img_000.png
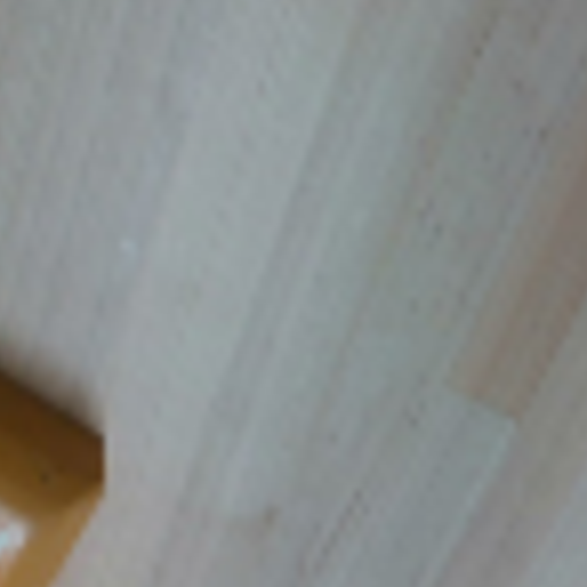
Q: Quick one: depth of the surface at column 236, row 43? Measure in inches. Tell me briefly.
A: Around 10.1 inches.
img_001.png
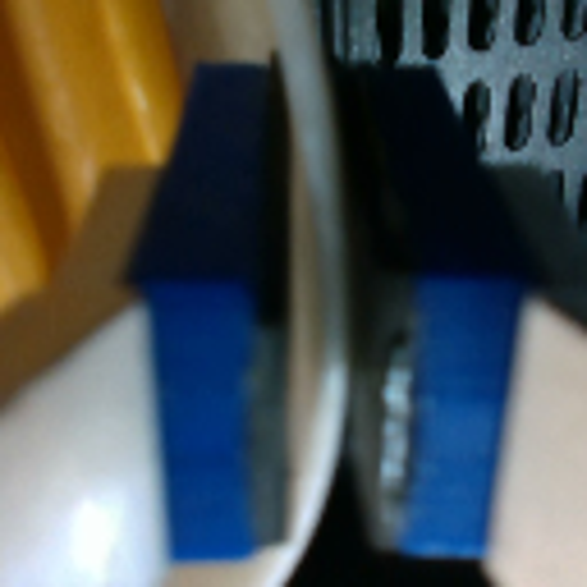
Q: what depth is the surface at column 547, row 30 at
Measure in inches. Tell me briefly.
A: Its depth is about 9.6 inches.
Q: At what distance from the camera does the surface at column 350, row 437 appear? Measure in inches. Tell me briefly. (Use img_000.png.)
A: The depth is 12.1 inches.
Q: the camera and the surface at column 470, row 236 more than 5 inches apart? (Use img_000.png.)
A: Yes
